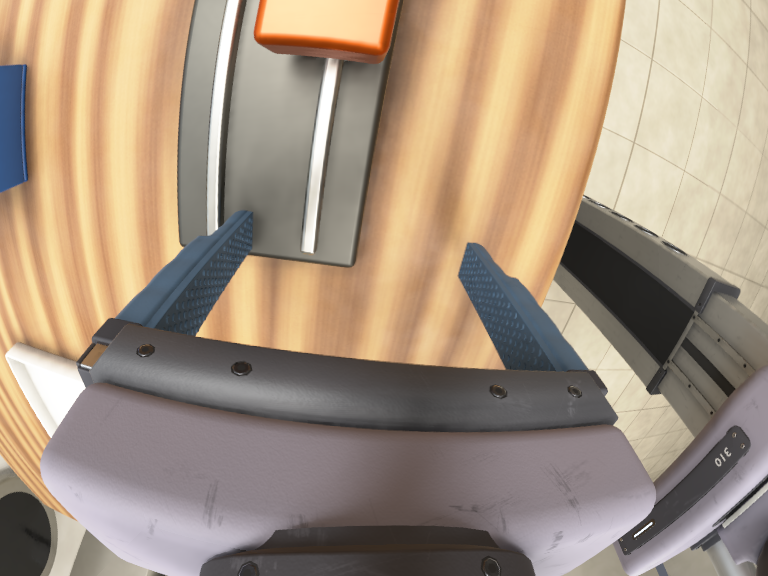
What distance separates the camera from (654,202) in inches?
42.27

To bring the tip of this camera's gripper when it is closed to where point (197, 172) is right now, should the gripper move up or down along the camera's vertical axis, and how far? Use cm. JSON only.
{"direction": "up", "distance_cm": 4.2}

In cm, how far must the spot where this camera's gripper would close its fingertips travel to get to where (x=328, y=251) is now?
2.0

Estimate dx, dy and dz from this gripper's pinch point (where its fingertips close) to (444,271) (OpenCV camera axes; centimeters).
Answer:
(5.7, 1.5, 3.7)

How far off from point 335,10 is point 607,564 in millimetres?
4409

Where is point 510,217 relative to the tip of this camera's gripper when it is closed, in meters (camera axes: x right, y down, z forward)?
(0.101, -0.022, 0.020)

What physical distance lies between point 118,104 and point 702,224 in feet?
6.29

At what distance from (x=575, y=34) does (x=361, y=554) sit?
26.9cm

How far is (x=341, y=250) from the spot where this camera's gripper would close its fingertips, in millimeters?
13

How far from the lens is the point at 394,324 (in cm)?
26.2

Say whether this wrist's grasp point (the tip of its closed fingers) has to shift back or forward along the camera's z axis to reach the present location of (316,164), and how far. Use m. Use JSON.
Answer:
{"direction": "back", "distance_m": 0.029}

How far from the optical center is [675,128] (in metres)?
0.92

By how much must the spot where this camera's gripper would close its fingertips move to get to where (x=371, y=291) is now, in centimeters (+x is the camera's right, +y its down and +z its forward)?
(0.6, 2.9, 4.1)

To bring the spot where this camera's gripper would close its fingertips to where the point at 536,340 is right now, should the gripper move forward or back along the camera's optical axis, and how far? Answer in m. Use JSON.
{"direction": "back", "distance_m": 0.084}

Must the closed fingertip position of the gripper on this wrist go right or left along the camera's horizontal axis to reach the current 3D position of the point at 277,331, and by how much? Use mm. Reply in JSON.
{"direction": "left", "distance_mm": 67}

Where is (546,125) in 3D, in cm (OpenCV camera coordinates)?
(10.6, -10.6, 19.5)

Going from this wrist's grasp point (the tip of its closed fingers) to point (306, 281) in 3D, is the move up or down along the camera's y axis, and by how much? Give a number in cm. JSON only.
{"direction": "down", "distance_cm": 2.2}

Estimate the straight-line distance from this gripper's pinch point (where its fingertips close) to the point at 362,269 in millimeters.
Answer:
35

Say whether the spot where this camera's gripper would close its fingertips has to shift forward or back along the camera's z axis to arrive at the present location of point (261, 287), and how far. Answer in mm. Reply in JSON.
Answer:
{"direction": "forward", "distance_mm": 34}

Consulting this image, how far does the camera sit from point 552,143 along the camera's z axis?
20.1 centimetres
